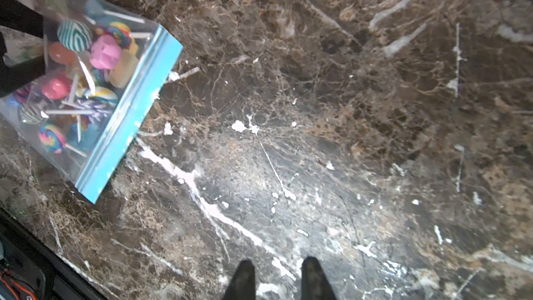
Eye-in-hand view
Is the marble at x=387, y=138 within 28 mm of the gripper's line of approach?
no
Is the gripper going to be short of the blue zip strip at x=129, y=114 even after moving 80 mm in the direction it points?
yes
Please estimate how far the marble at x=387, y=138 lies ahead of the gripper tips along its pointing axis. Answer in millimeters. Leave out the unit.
67
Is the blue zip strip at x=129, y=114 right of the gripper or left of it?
left
